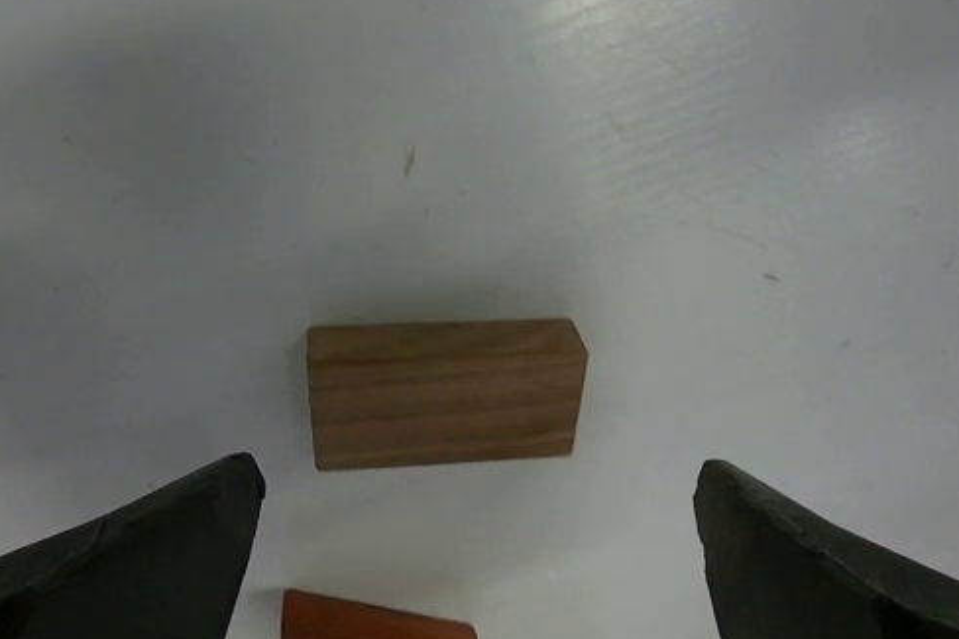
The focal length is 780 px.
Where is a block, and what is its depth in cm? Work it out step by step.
Pixel: (421, 392)
Opposite edges: (310, 399), (581, 389)
Span in the image = √((581 − 310)² + (399 − 389)²) = 271 px
Actual span ≈ 5.8 cm
Depth = focal length × actual span ÷ span in the image = 780 × 5.8 ÷ 271 = 16.7 cm
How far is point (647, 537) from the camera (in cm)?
22.5
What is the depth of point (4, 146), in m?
0.135
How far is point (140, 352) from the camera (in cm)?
16.3
